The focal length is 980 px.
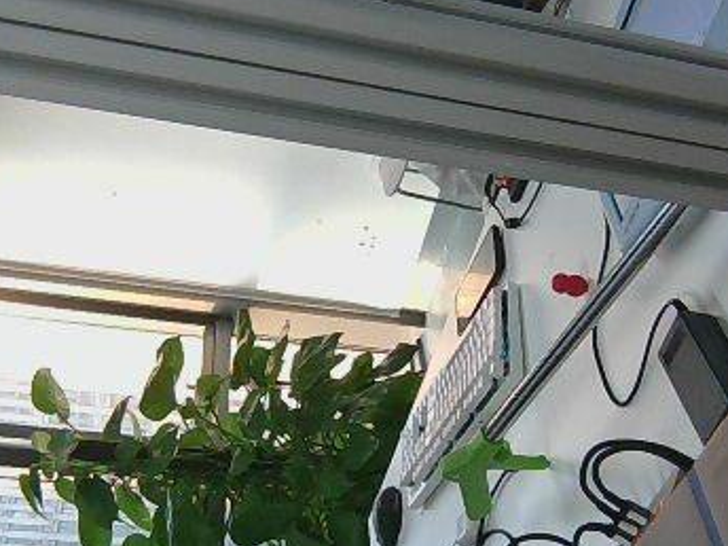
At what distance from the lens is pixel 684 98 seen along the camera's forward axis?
1.326ft

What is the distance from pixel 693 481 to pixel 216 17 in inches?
16.14

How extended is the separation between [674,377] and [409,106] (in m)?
0.427

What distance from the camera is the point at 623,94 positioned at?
40.1 centimetres

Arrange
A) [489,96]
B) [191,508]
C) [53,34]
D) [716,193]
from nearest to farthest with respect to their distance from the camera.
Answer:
[53,34] < [489,96] < [716,193] < [191,508]

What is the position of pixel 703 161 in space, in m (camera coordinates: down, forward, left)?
(-0.047, 0.418, -0.144)

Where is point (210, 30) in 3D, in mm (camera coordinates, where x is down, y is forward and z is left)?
(-88, 368, 56)

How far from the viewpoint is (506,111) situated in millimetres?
398

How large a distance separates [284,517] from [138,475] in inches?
18.33

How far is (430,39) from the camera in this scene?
0.374m

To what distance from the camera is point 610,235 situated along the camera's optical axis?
0.941m

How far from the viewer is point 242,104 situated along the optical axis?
1.277 ft

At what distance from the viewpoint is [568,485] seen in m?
0.949

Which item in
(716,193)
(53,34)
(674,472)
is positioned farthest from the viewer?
(674,472)

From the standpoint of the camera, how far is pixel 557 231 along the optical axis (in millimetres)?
1066

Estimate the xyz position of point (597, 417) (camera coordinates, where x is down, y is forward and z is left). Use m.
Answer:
(0.136, 0.908, -0.219)

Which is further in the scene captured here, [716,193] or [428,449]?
[428,449]

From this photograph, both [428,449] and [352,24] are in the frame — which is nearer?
[352,24]

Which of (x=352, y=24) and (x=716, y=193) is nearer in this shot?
(x=352, y=24)

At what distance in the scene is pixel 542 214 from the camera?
1.117 metres

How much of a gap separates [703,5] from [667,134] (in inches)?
16.10

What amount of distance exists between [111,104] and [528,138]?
0.164 meters

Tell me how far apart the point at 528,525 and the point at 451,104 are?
74.3 cm
